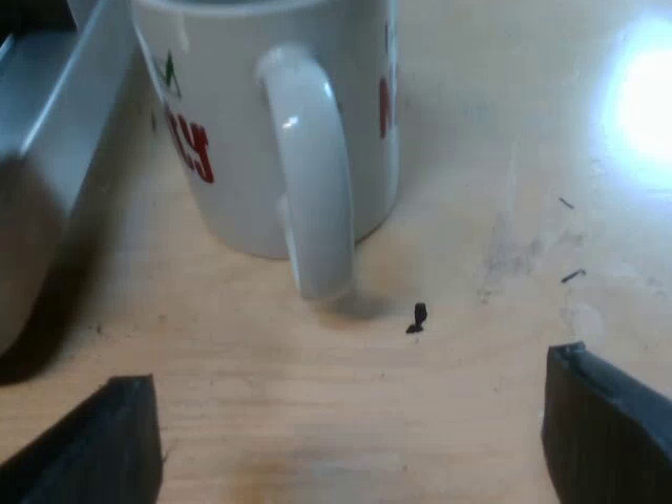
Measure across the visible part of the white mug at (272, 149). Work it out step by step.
Real size ≈ 7.7 cm
Endpoints: (176, 149), (398, 149)
Size in pixels = 398 - 176 = 222 px
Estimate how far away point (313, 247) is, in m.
0.172
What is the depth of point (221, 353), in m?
0.206
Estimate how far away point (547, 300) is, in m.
0.212
